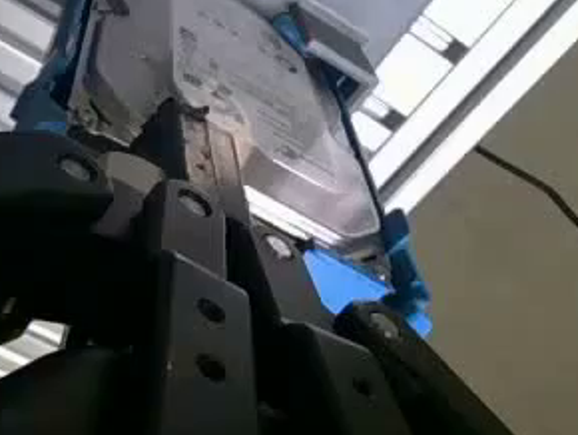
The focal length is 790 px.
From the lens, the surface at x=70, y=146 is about 113 mm away.
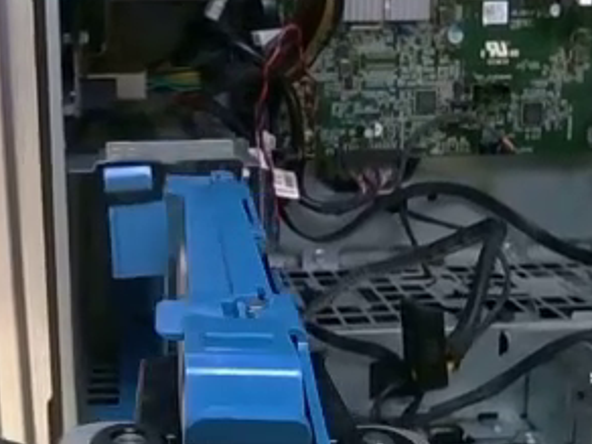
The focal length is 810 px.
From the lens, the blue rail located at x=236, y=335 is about 142 mm away.
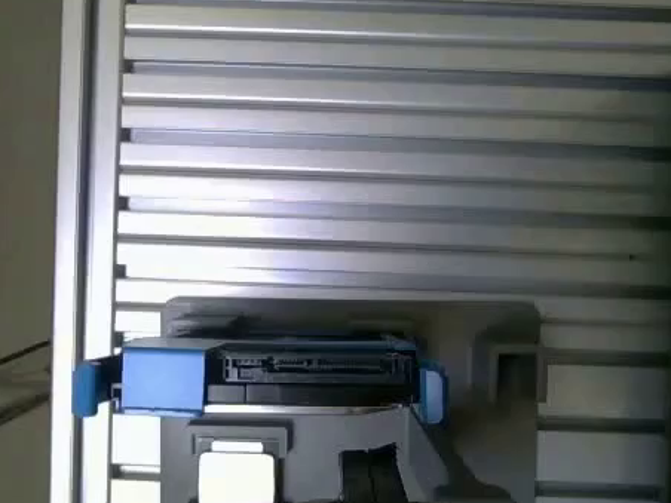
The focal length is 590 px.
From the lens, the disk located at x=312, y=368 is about 191 mm away.
